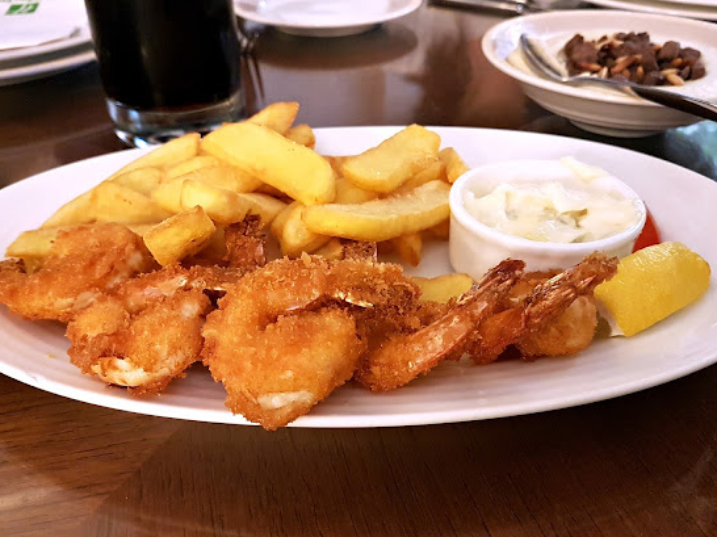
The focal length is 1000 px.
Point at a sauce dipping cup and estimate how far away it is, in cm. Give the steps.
Location: (504, 246)
Endpoints: (452, 225), (644, 219)
Apparent size = √((644 - 452)² + (225 - 219)²) = 192 px
True size ≈ 7.6 cm
Depth = focal length × true size / apparent size = 1000 × 7.6 / 192 = 39.6 cm
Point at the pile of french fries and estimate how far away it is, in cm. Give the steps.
Location: (271, 189)
Endpoints: (11, 244), (464, 170)
Apparent size = √((464 - 11)² + (244 - 170)²) = 459 px
True size ≈ 18.7 cm
Depth = focal length × true size / apparent size = 1000 × 18.7 / 459 = 40.7 cm
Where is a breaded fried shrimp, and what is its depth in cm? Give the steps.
Location: (294, 334)
Endpoints: (226, 386), (394, 265)
Apparent size = √((394 - 226)² + (386 - 265)²) = 207 px
True size ≈ 6.8 cm
Depth = focal length × true size / apparent size = 1000 × 6.8 / 207 = 32.9 cm
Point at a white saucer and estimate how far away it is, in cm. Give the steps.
Location: (325, 4)
Endpoints: (235, 5), (420, 3)
Apparent size = √((420 - 235)² + (5 - 3)²) = 185 px
True size ≈ 13.8 cm
Depth = focal length × true size / apparent size = 1000 × 13.8 / 185 = 74.6 cm
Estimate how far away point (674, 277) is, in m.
0.360
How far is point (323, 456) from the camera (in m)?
0.339
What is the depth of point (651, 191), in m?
0.439
